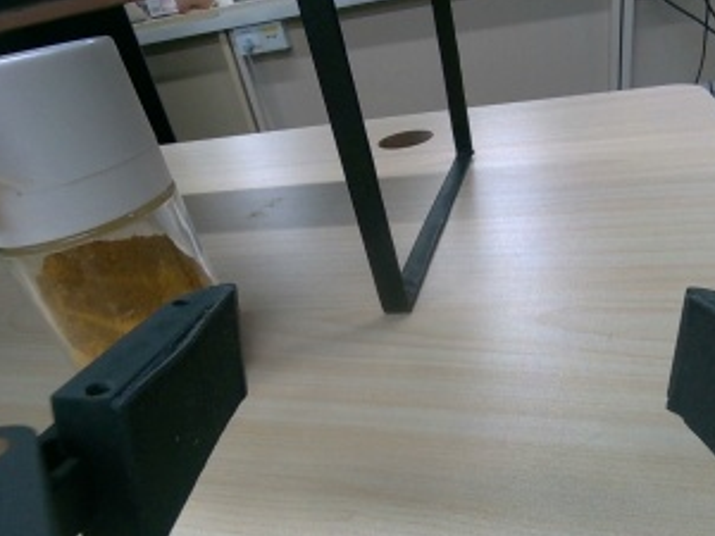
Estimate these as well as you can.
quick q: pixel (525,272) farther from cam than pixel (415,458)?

Yes

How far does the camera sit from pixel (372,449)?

Around 20.2 cm

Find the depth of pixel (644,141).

Around 42.0 cm

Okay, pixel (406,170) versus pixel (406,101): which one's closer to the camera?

Pixel (406,170)

